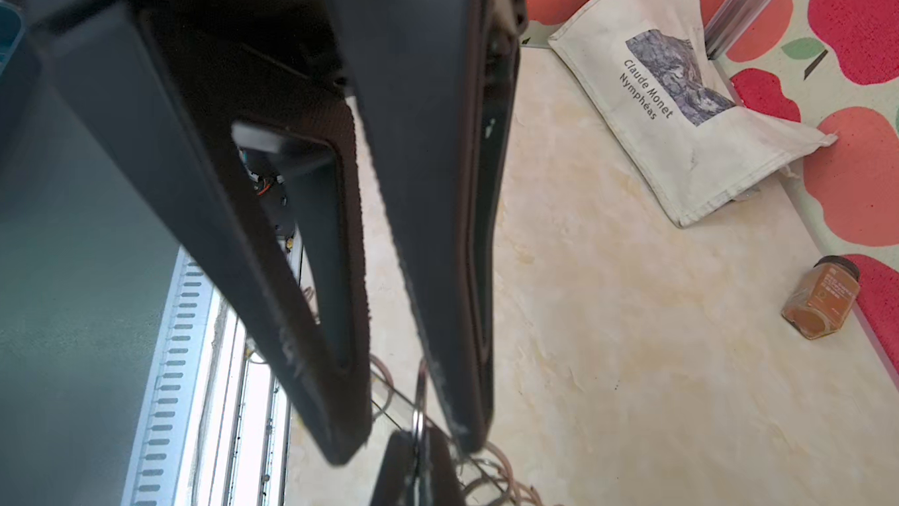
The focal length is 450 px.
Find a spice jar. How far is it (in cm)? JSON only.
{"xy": [815, 310], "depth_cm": 52.2}
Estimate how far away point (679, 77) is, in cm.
63.2
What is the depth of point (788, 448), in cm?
47.7
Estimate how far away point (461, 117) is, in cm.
5.9
